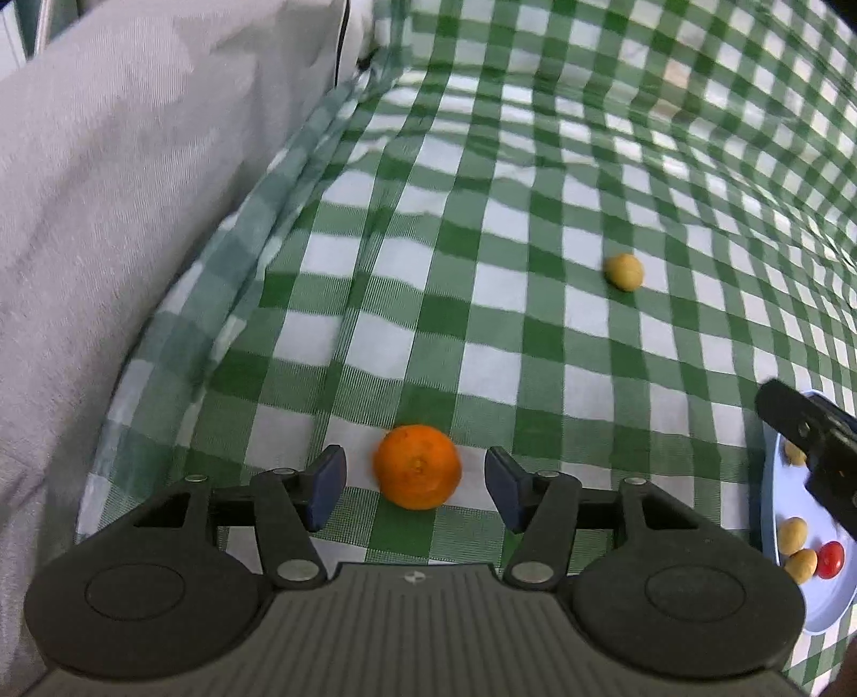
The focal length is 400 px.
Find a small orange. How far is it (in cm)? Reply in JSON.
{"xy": [418, 465], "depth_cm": 15.5}
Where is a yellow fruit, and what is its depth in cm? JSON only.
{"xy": [623, 269], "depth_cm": 24.7}
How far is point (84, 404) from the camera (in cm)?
12.7
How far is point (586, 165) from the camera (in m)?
0.309
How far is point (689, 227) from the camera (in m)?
0.290
